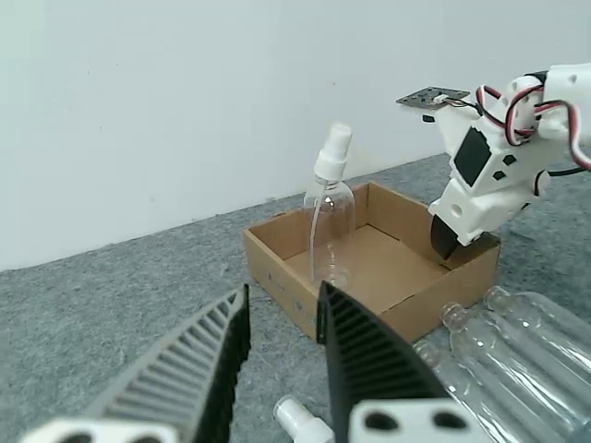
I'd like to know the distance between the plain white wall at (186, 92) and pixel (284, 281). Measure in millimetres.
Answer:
Around 240 millimetres, point to point.
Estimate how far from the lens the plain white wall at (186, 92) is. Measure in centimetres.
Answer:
The depth is 44.0 centimetres.
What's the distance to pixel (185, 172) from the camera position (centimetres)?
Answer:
Its depth is about 47.7 centimetres.
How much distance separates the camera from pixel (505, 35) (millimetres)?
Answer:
I'd estimate 589 millimetres.
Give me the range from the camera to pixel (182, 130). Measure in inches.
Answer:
Roughly 17.9 inches.
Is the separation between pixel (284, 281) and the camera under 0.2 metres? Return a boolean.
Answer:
False
